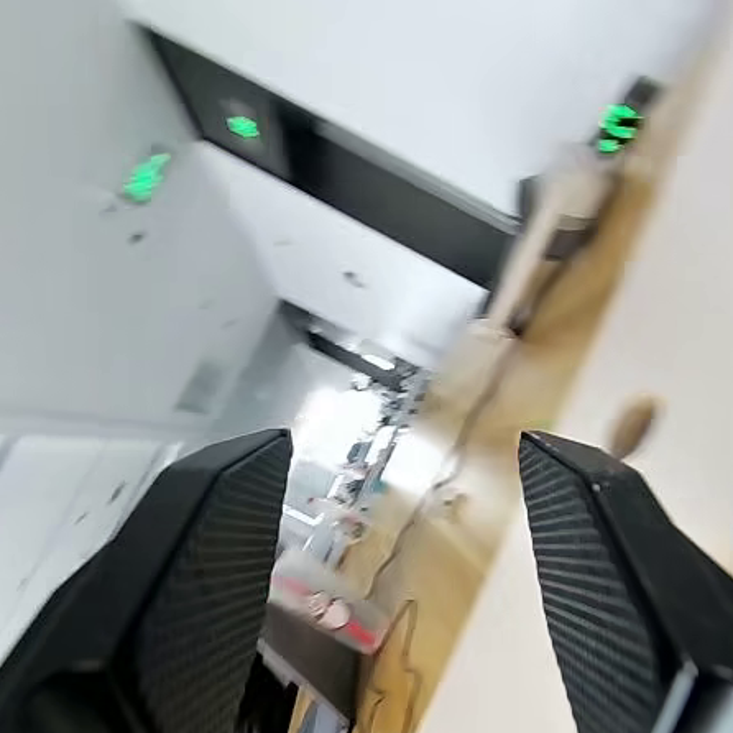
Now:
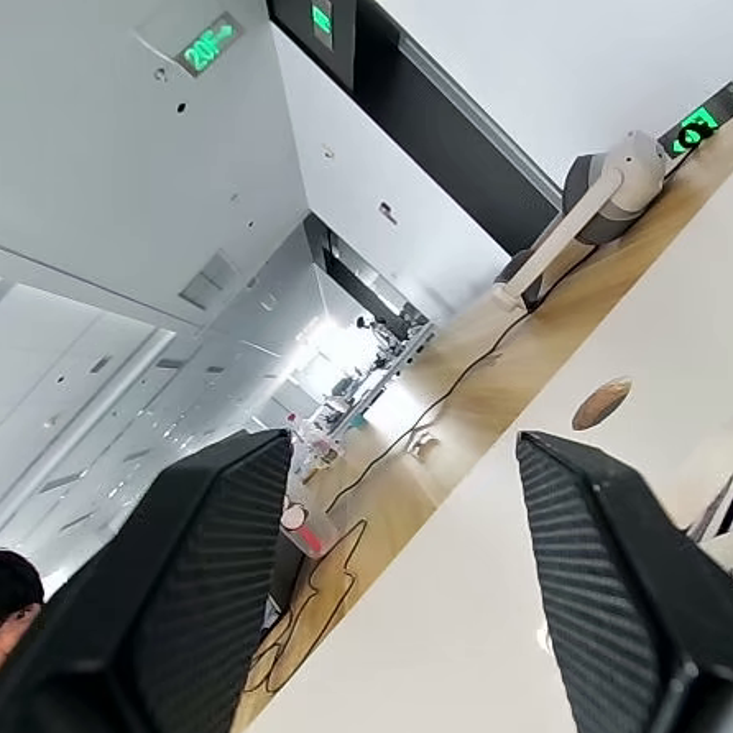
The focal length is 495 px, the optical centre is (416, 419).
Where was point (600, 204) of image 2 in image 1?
[555, 219]
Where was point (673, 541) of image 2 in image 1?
on the gripper
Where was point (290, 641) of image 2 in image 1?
out of view
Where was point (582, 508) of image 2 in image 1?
on the gripper
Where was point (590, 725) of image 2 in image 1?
on the gripper
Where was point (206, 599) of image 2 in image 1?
on the gripper
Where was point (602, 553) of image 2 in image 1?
on the gripper
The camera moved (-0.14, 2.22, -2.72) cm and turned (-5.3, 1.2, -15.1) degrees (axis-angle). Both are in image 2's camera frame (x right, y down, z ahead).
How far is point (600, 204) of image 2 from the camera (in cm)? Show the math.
Match in image 1: (555, 219)
Lens distortion: small
Corrected for the turn = (555, 219) rotated by (5.3, -1.2, 15.1) degrees = (604, 210)
Shift in y = 210 − 204 = 6 px, too small to triangulate
Depth ≈ 65.1 cm
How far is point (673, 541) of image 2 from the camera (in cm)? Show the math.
Match in image 1: it moves with the camera, so can't triangulate
Depth ≈ 6.3 cm
